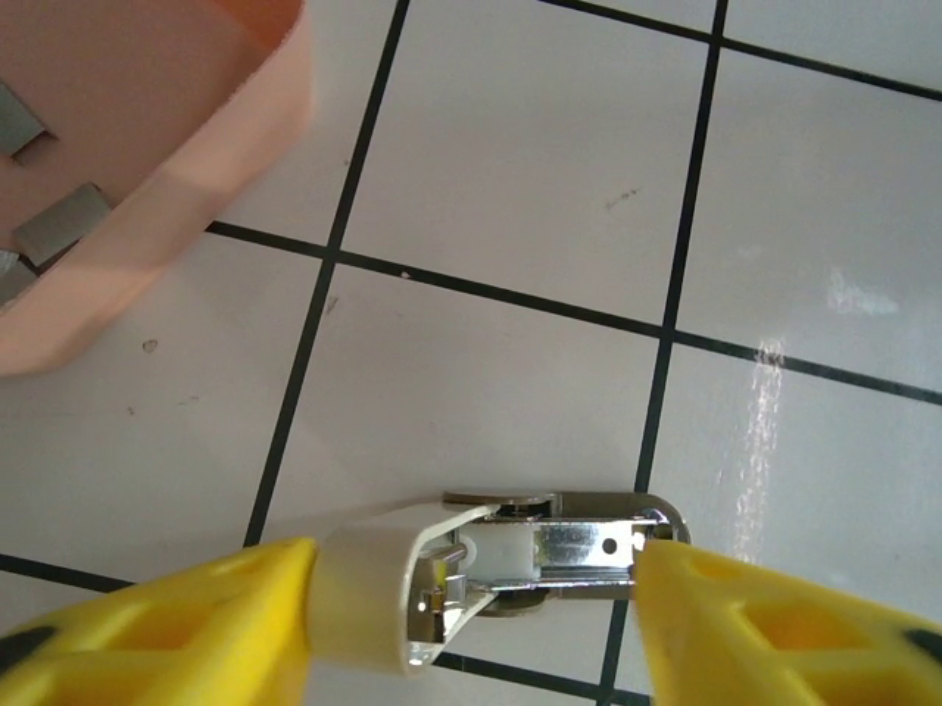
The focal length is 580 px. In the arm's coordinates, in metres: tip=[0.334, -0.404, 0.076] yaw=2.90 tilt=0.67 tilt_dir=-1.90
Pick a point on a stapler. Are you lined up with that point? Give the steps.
Stapler: pixel (574, 546)
Going straight down, the gripper lands at: (460, 535)
Error right in the image: about 0.029 m
Error up in the image: about -0.003 m
Image right, in the arm's axes = (cos(yaw), sin(yaw)) = (cos(2.90), sin(2.90)) = (-0.971, 0.239)
Image up, in the arm's axes = (-sin(yaw), cos(yaw)) = (-0.239, -0.971)
Move = error right * image right + error up * image up = 0.029 * (-0.971, 0.239) + (-0.003) * (-0.239, -0.971) = (-0.027, 0.010) m
New position = tip + move = (0.334, -0.404) + (-0.027, 0.010) = (0.307, -0.394) m
Distance to move = sqrt((-0.027)^2 + 0.010^2) = 0.029 m
Lined up (within 0.02 m)? 0.029 >= 0.02, so no
